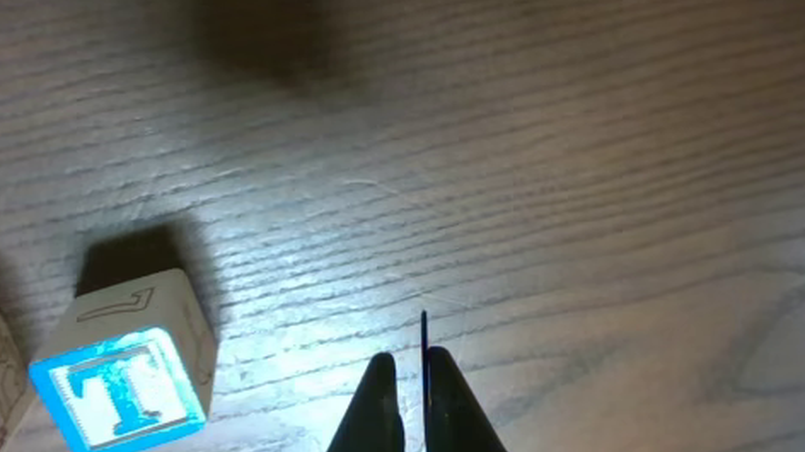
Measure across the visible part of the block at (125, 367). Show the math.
Physical size ~ 4.1 cm
Edge pixels: (100, 291), (152, 446)
Size in the image = sqrt((152 - 100)**2 + (446 - 291)**2) = 163 px
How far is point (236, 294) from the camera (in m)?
0.154
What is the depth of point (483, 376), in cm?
18.1
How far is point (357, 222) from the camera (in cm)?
15.5
